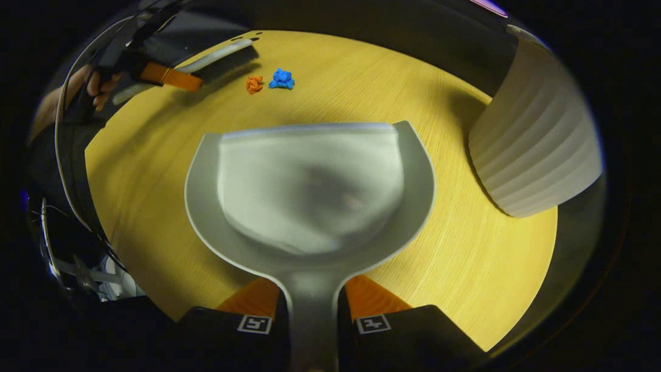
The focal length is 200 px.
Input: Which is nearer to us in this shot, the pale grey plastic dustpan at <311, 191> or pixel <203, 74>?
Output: the pale grey plastic dustpan at <311, 191>
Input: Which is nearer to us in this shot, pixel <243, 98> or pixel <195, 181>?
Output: pixel <195, 181>
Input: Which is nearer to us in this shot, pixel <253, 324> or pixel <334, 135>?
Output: pixel <253, 324>
